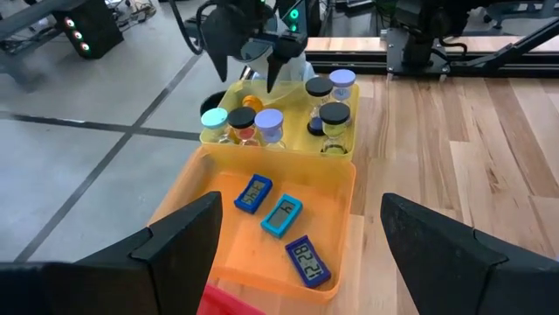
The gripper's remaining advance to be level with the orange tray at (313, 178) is 31.6 cm.
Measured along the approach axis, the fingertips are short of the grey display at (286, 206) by 27.9 cm.
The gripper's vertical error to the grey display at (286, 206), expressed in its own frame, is 15.5 cm down.
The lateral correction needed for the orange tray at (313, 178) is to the right.
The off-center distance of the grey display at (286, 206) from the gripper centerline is 0.4 cm to the left.
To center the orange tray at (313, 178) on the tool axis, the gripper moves 3.9 cm to the right and 12.4 cm down.
